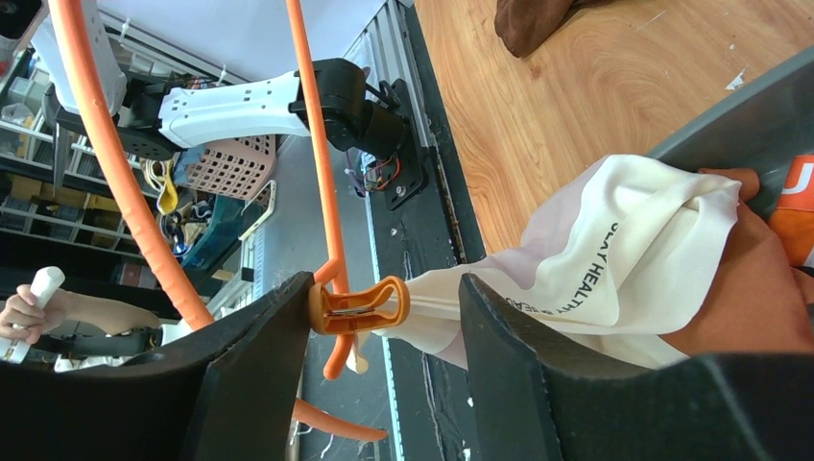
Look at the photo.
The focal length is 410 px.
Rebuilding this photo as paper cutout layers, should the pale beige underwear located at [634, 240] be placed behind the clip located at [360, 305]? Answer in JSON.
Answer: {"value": "yes"}
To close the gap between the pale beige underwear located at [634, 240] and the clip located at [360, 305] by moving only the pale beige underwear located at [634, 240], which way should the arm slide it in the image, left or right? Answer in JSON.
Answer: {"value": "left"}
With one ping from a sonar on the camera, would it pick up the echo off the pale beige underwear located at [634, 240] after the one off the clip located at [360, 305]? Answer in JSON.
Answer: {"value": "yes"}
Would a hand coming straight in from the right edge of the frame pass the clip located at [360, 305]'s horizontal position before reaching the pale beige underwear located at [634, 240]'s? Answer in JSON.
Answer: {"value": "no"}
